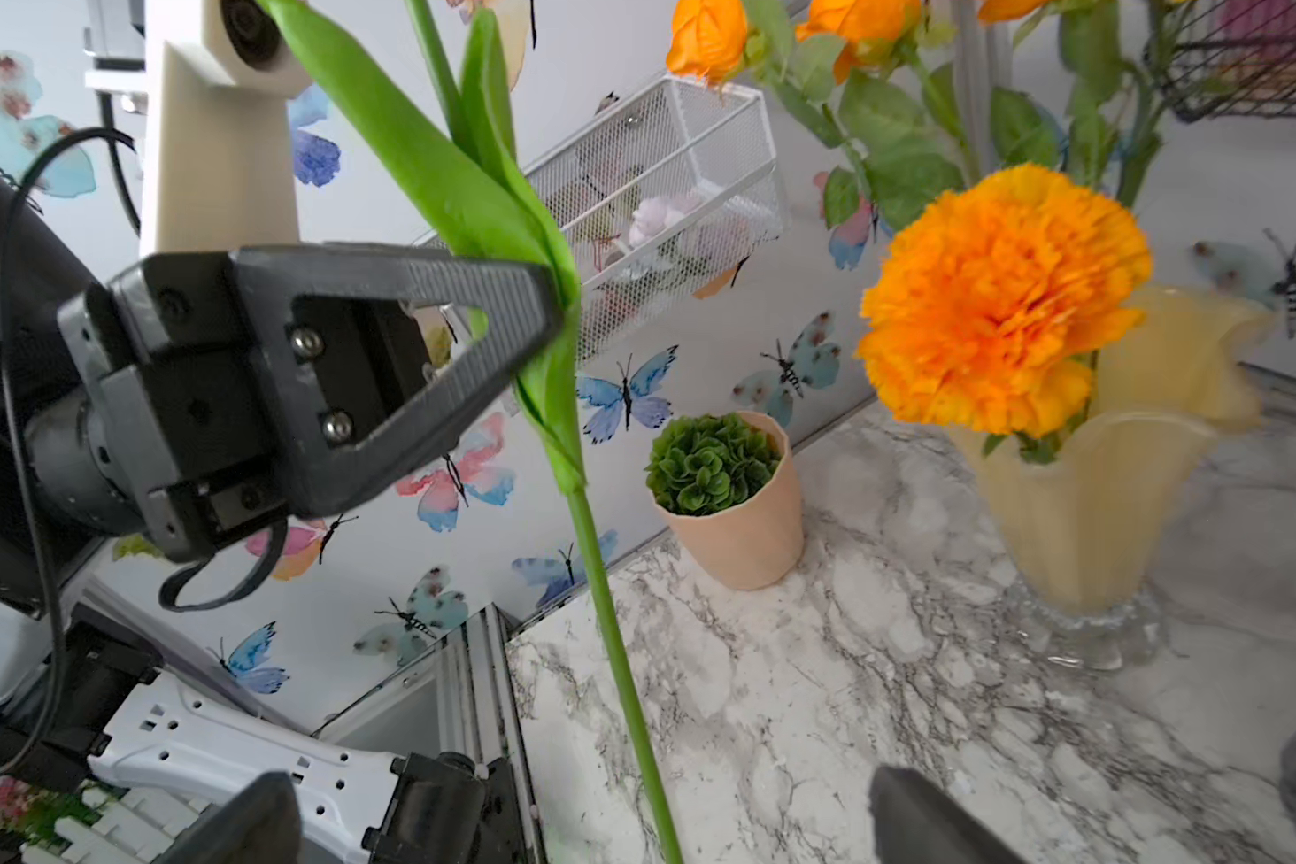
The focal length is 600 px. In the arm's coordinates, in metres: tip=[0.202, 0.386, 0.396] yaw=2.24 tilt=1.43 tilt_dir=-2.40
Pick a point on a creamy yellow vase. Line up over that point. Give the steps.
Creamy yellow vase: at (1083, 510)
Going straight down, the gripper lands: below the picture
Gap right in the picture ≈ 0.194 m
Gap up in the picture ≈ 0.198 m
Picture right, in the arm's axes = (cos(yaw), sin(yaw)) = (cos(2.24), sin(2.24)) = (-0.620, 0.784)
Picture up, in the arm's axes = (-sin(yaw), cos(yaw)) = (-0.784, -0.620)
Move = gap right * picture right + gap up * picture up = 0.194 * (-0.620, 0.784) + 0.198 * (-0.784, -0.620) = (-0.276, 0.029) m
Goal = tip + move = (0.202, 0.386) + (-0.276, 0.029) = (-0.074, 0.415) m
Distance to move = sqrt((-0.276)^2 + 0.029^2) = 0.278 m
Lined up before moving (within 0.02 m)? 0.278 >= 0.02, so no
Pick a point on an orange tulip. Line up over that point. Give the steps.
Orange tulip: at (711, 27)
Going straight down, the gripper lands: below the picture
Gap right in the picture ≈ 0.120 m
Gap up in the picture ≈ 0.427 m
Picture right, in the arm's axes = (cos(yaw), sin(yaw)) = (cos(2.24), sin(2.24)) = (-0.620, 0.784)
Picture up, in the arm's axes = (-sin(yaw), cos(yaw)) = (-0.784, -0.620)
Move = gap right * picture right + gap up * picture up = 0.120 * (-0.620, 0.784) + 0.427 * (-0.784, -0.620) = (-0.409, -0.171) m
Goal = tip + move = (0.202, 0.386) + (-0.409, -0.171) = (-0.207, 0.215) m
Distance to move = sqrt((-0.409)^2 + (-0.171)^2) = 0.443 m
Lined up before moving (within 0.02 m)? 0.443 >= 0.02, so no
